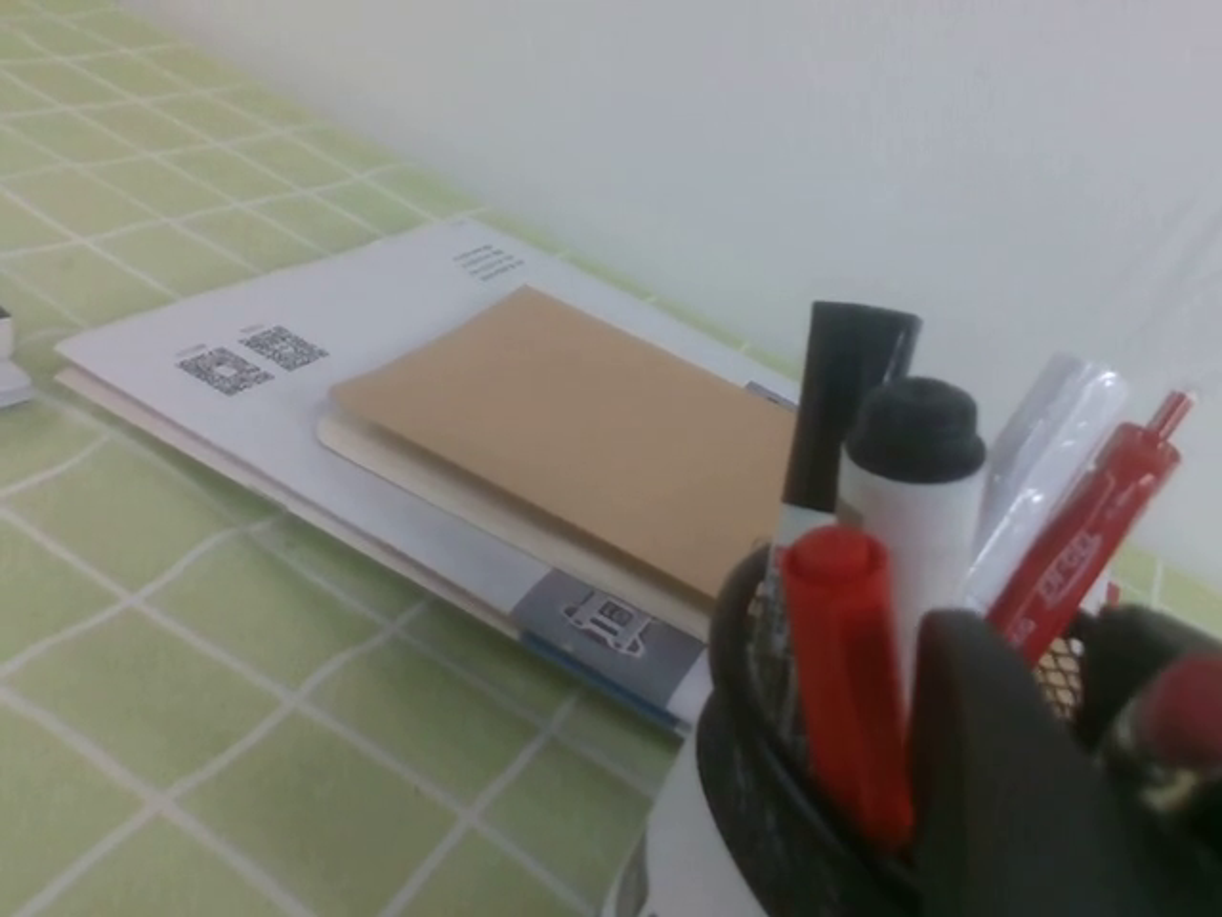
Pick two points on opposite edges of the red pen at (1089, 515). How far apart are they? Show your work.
Actual size ≈ 1.1 cm
Edges: (1067, 500), (1124, 539)
Size in pixels = sqrt((1124 - 1067)^2 + (539 - 500)^2) = 69 px
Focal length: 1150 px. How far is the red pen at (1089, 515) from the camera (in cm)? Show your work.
Depth = focal length * actual size / size in pixels = 1150 * 1.1 / 69 = 18.3 cm
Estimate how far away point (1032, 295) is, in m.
0.456
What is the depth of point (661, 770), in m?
0.277
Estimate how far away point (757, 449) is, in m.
0.370
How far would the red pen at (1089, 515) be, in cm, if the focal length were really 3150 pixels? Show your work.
Depth = focal length * actual size / size in pixels = 3150 * 1.1 / 69 = 50.2 cm
